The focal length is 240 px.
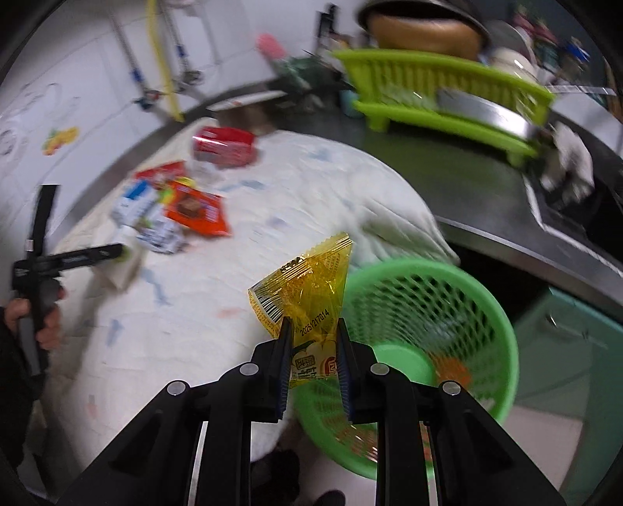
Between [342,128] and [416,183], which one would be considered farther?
[342,128]

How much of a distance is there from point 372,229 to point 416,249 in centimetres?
6.7

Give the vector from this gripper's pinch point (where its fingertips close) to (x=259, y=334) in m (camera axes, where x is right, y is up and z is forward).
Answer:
(-0.048, -0.028, 0.084)

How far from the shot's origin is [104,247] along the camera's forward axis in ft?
0.696

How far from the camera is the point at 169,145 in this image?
492 mm

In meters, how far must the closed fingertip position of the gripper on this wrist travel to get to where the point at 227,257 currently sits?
0.173

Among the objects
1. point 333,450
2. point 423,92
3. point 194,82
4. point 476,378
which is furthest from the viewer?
point 194,82

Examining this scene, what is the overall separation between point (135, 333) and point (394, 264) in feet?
1.115

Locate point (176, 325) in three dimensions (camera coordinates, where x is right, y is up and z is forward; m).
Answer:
(-0.143, -0.065, 0.220)

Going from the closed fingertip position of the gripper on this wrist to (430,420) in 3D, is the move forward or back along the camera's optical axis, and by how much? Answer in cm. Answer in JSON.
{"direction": "back", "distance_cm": 6.6}

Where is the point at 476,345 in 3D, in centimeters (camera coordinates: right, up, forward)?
(23.6, -11.5, 26.9)

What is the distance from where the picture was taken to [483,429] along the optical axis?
0.045 meters

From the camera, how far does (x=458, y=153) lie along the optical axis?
340 mm

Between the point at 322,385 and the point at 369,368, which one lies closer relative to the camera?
the point at 369,368

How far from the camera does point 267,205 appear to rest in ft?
1.013

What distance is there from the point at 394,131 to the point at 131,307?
54.9 cm

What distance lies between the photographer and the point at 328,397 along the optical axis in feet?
0.946

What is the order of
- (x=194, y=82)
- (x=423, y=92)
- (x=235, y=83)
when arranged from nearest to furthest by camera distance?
(x=423, y=92)
(x=194, y=82)
(x=235, y=83)

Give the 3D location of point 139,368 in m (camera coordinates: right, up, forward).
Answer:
(-0.188, -0.114, 0.194)

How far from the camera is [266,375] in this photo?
7.9 cm

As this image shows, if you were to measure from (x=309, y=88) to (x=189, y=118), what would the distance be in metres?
0.355

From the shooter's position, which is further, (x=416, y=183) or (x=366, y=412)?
(x=416, y=183)

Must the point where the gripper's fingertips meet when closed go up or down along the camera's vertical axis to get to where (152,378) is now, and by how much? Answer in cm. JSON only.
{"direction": "down", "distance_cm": 8.1}

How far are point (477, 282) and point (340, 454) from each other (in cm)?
25.8

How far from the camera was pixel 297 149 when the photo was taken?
0.401m

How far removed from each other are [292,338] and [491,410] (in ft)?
0.843

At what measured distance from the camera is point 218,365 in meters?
0.191
